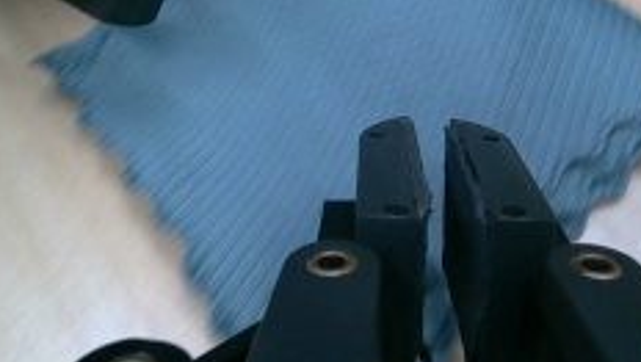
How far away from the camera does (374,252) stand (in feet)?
0.230

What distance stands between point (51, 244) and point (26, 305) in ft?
0.048

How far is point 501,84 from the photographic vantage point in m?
0.140

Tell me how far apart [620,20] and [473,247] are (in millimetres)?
99

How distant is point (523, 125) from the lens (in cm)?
13.5

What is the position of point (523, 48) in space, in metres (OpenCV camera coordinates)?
(0.051, -0.033, 0.143)

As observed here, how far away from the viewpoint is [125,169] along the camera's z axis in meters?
0.154

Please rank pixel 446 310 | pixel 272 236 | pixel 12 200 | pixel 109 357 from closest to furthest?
pixel 109 357 → pixel 446 310 → pixel 272 236 → pixel 12 200

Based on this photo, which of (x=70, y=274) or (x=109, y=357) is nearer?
(x=109, y=357)

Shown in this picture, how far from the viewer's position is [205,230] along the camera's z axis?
140 millimetres

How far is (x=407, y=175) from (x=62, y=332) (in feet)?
0.298

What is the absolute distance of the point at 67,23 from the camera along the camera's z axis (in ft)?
0.610

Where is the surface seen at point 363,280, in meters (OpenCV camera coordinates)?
(0.005, 0.011, 0.065)

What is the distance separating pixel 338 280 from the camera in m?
0.065

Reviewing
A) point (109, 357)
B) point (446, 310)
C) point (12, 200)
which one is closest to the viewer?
point (109, 357)

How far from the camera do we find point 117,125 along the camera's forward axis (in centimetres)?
16.2

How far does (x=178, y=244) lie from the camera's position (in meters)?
0.140

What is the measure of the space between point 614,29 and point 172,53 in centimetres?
11.7

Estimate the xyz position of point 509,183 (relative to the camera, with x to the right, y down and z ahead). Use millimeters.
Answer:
(26, 0, 79)

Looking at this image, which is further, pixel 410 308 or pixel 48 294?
pixel 48 294

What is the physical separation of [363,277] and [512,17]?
0.107 meters

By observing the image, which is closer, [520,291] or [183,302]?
[520,291]
